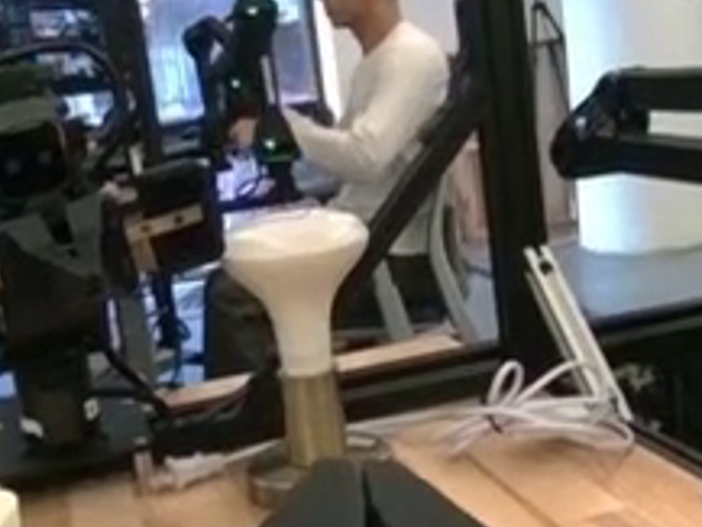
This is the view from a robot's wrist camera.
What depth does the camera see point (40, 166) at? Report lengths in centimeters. Close to 59.3 centimeters.
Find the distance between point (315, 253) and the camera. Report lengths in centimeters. Around 62.0 centimeters.
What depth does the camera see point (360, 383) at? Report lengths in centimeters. Estimated at 83.6 centimeters.
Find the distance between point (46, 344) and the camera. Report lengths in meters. I'd say 0.714 meters.
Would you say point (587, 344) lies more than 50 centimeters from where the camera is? Yes.
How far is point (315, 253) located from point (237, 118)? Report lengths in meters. 1.367 meters
